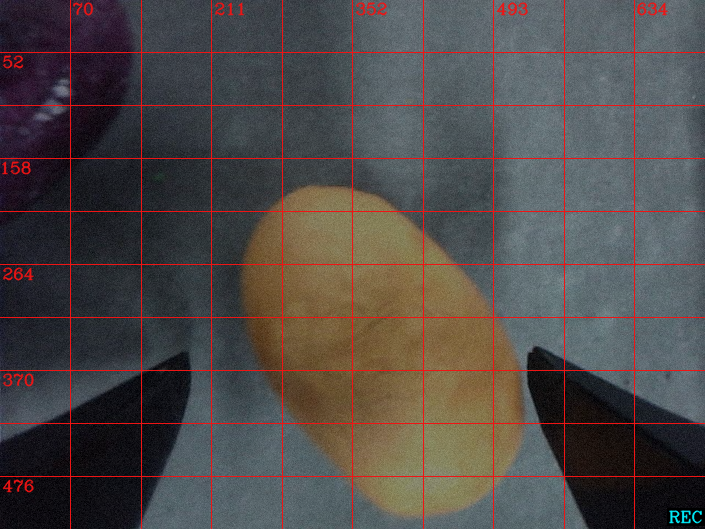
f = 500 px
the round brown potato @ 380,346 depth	109 millimeters
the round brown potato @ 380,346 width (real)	54 millimeters
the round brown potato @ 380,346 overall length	85 millimeters
